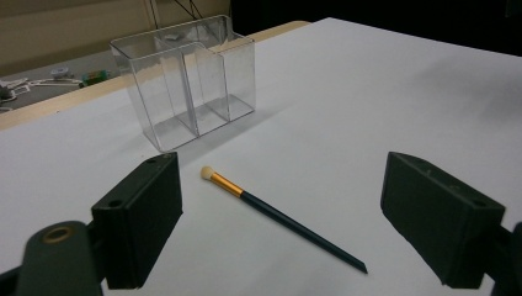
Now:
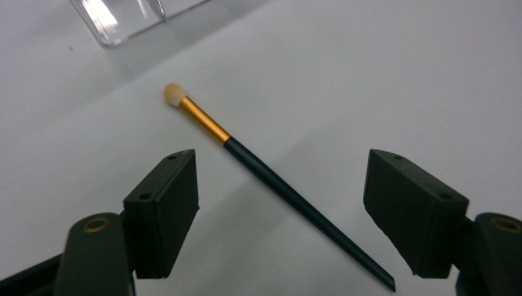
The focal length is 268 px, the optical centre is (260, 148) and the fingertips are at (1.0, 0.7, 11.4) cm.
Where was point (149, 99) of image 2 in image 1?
[191, 177]
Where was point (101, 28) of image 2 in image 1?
[161, 144]
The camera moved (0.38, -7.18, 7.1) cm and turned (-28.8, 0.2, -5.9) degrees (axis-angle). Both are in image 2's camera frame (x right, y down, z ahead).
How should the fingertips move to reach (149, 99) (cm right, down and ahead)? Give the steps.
Same point in image 1: (191, 177)
Lens distortion: small
Without the rotation = (191, 177) rotated by (28.8, -0.2, 5.9) degrees = (189, 28)
Disparity in y = 28 − 99 = -71 px
Pixels from centre = 28 − 148 = -120 px
Depth = (focal length × move down − pixels from centre × move ahead) ÷ disparity = (268 × (-7.18) − (-120) × 7.1) ÷ (-71) = (-1924.24 − (-852)) ÷ (-71) = -1072.24 ÷ (-71) = 15.1 cm
Right of the camera = (x − centre x) × depth ÷ focal length = (149 − 260) × 15.1 ÷ 268 = -6.3 cm
Down from the camera = (y − centre y) × depth ÷ focal length = (99 − 148) × 15.1 ÷ 268 = -2.8 cm
Offset = (right, down, depth) − fingertips = (-6.3, -2.8, 15.1) − (1.0, 0.7, 11.4) = (-7.3, -3.5, 3.7) cm
Between the fingers? no
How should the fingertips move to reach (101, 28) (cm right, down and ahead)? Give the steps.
Same point in image 1: (161, 144)
Lens distortion: small
Without the rotation = (161, 144) rotated by (28.8, -0.2, 5.9) degrees = (153, -17)
Disparity in x = 153 − 101 = 52 px
Pixels from centre = 153 − 260 = -107 px
Depth = (focal length × move right − pixels from centre × move ahead) ÷ disparity = (268 × 0.38 − (-107) × 7.1) ÷ 52 = (101.84 − (-759.7)) ÷ 52 = 861.54 ÷ 52 = 16.6 cm
Right of the camera ≈ -10.0 cm
Down from the camera ≈ -7.5 cm
Offset = (right, down, depth) − fingertips = (-10.0, -7.5, 16.6) − (1.0, 0.7, 11.4) = (-11.0, -8.2, 5.2) cm
Between the fingers? no
